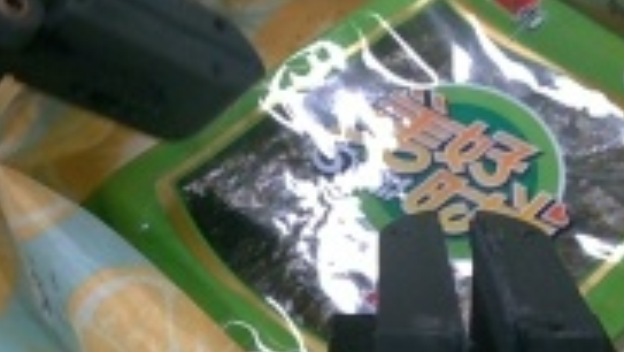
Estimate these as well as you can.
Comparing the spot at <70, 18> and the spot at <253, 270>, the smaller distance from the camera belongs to the spot at <70, 18>.
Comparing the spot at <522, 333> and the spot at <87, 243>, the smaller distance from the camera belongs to the spot at <522, 333>.
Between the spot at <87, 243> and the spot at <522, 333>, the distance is 9 cm.
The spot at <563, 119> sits 17 cm from the camera.
